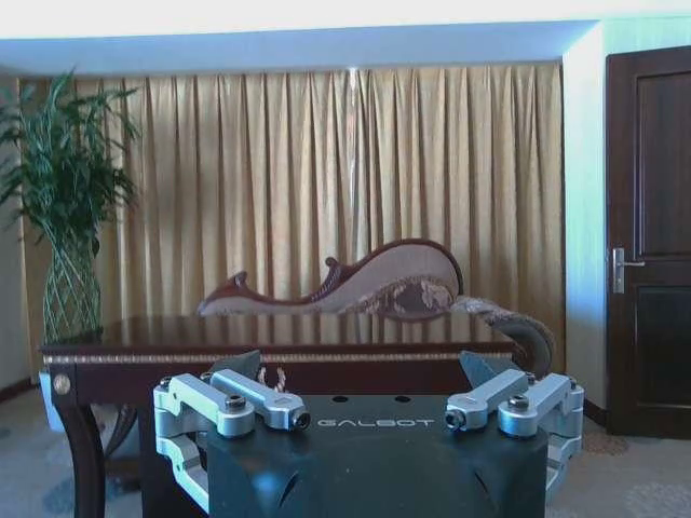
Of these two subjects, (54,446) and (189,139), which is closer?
(54,446)

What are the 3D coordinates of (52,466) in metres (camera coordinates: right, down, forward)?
(-1.414, 1.007, 2.052)

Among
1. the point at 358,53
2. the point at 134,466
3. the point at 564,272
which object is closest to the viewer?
the point at 134,466

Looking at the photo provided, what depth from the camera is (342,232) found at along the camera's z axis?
316.0 cm

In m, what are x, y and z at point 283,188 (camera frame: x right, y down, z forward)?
(-0.426, -0.548, 3.148)

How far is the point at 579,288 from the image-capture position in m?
2.561

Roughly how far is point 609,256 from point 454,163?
4.271 feet

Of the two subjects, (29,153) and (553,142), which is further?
(553,142)

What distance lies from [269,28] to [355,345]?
2030 mm

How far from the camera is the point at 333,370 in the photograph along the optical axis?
1.013 metres

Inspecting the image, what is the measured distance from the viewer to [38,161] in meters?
2.378

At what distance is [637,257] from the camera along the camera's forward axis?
7.123 feet

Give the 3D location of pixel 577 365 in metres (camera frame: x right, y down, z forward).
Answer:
(1.464, 0.642, 2.596)

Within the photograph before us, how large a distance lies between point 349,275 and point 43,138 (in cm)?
193.1

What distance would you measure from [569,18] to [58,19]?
2820 mm

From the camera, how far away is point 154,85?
3.151 metres

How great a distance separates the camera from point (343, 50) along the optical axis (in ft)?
8.601

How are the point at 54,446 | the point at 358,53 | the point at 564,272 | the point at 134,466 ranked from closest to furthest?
the point at 134,466
the point at 54,446
the point at 358,53
the point at 564,272

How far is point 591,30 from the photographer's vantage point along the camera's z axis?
237.8cm

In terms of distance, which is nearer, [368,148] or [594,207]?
[594,207]

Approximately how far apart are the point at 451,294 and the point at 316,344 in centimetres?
152.6

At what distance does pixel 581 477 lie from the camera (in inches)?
70.29

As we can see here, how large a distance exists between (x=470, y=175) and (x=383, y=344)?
247.5 cm
